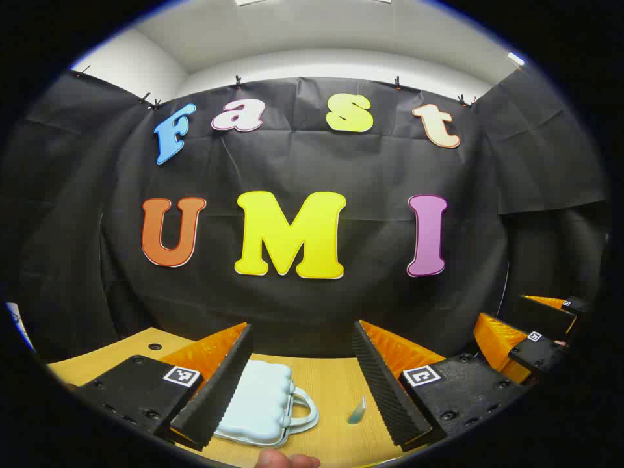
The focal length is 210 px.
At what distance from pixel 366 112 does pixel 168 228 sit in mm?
862

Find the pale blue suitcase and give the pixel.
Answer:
(258, 407)

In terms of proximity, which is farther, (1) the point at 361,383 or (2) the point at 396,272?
(2) the point at 396,272

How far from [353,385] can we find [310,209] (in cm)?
58.3

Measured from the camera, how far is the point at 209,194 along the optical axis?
59.6cm

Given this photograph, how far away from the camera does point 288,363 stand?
0.51m

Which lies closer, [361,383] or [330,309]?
[361,383]

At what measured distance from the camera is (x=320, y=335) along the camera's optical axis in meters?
0.58

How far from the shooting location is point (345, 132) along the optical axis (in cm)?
61.9

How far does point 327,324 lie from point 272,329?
17.6 centimetres

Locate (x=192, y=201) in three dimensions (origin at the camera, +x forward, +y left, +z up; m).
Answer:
(0.591, 0.395, 0.122)

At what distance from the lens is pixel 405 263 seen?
1.936ft

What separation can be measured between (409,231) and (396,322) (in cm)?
33.8

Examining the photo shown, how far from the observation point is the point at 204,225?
1.929 ft

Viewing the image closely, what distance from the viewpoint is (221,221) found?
59.1cm

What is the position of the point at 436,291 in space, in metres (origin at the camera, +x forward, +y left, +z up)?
(0.588, -0.427, -0.222)

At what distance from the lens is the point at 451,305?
0.58m
